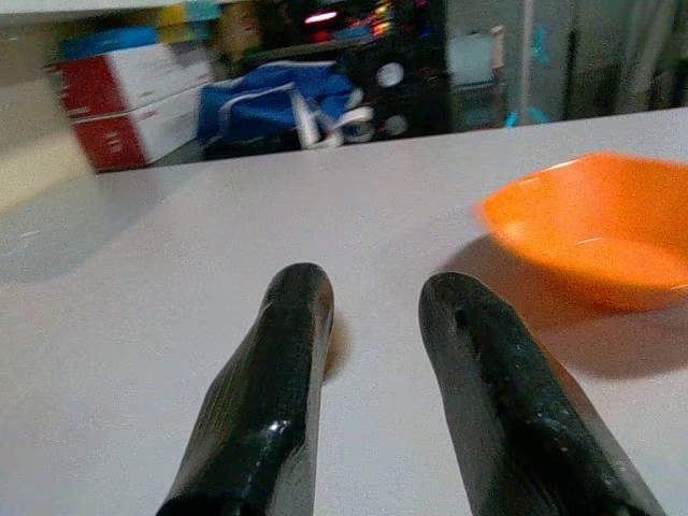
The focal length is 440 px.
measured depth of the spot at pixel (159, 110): 88.3 centimetres
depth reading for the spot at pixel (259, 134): 81.7 centimetres
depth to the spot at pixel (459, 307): 8.0 centimetres
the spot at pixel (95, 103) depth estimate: 83.0 centimetres
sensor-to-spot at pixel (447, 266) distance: 33.6 centimetres
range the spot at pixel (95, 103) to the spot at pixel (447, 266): 80.1 centimetres
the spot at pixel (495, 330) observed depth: 7.1 centimetres
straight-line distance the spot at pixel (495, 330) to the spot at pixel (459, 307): 1.0 centimetres
